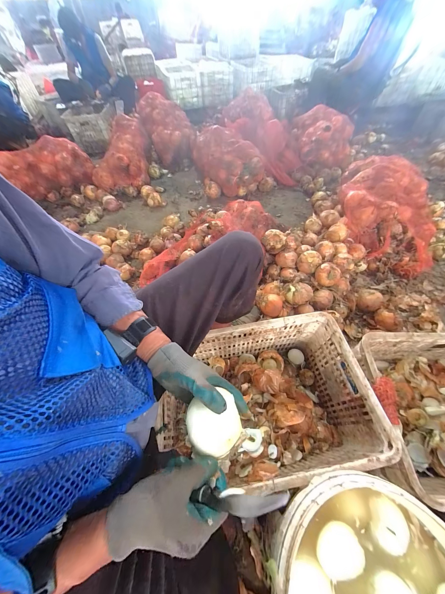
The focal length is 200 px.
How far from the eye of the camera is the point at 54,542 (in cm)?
24.9

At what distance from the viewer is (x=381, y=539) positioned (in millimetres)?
348

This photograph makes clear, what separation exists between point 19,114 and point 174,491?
7.575 feet

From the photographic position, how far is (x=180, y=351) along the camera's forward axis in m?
0.379

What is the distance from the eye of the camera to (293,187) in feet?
4.584

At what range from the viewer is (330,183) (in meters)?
1.432

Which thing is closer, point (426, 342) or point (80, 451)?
point (80, 451)

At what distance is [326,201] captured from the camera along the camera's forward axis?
1.263m

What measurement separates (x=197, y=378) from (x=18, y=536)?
0.222 meters

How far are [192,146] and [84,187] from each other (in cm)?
80.3

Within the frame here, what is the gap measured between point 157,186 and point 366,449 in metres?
1.735

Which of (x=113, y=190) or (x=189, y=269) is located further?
(x=113, y=190)

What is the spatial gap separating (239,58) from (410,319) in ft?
8.301

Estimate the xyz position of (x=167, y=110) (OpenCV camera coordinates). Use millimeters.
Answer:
(-405, -1387, 1506)

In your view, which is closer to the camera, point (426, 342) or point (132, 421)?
point (132, 421)

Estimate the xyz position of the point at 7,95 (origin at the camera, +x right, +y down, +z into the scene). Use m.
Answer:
(-1.404, -1.315, 1.320)

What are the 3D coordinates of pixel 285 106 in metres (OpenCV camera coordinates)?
(0.556, -1.680, 1.777)

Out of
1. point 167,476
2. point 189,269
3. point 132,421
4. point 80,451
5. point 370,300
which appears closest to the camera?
point 80,451

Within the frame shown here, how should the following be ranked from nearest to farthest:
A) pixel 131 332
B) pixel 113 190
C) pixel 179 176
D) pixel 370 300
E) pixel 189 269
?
pixel 131 332, pixel 189 269, pixel 370 300, pixel 113 190, pixel 179 176

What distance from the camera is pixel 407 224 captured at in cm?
97.8

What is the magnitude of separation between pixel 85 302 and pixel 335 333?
60.5 cm

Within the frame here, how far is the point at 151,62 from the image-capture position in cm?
181.5

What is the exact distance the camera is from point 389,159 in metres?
1.033
